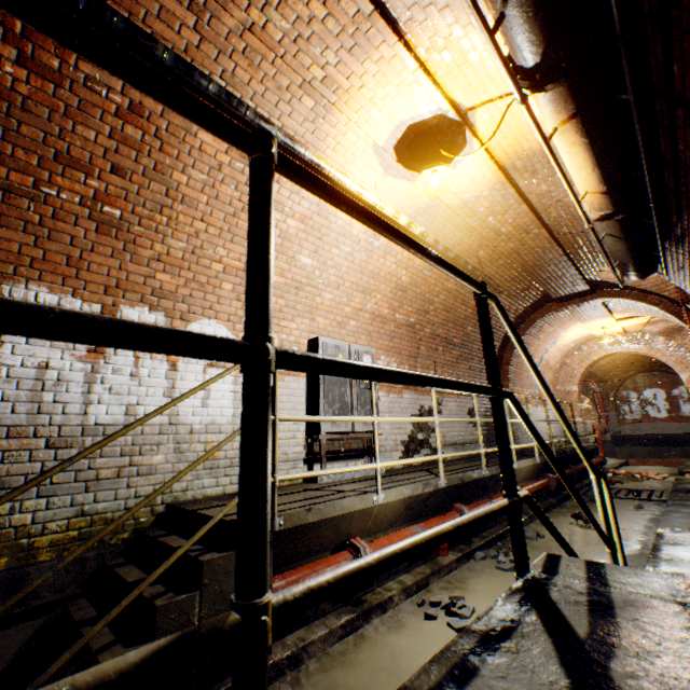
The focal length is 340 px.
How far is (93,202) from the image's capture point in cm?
315

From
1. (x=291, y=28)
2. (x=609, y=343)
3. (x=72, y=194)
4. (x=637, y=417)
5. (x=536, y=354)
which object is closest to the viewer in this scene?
(x=291, y=28)

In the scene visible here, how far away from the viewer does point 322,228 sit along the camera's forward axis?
4.69 meters

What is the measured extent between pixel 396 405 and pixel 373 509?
2.97 metres

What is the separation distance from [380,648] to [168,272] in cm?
388

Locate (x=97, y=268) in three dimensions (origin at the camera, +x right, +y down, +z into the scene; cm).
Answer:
(-232, -71, 324)

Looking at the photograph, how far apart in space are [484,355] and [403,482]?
291 centimetres

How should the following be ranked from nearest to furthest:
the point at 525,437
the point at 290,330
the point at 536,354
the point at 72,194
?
the point at 72,194 → the point at 290,330 → the point at 525,437 → the point at 536,354

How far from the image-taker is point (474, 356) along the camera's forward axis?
880 centimetres

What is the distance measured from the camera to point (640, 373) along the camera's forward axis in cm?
2386

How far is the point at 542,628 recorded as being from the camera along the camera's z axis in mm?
977

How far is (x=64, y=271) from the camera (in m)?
3.06

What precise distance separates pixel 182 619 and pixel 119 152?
3.70m

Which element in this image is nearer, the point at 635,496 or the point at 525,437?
the point at 635,496

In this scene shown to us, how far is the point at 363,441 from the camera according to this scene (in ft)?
17.8

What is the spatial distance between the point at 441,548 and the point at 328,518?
1.93 m

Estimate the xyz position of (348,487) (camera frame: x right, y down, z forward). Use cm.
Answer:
(4, 158, 382)

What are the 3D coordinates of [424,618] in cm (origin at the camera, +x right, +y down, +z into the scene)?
(68, 234, 295)

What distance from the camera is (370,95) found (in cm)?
336

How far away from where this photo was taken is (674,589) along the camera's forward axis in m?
1.17

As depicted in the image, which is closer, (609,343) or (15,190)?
(15,190)

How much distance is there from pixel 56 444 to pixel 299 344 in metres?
2.79
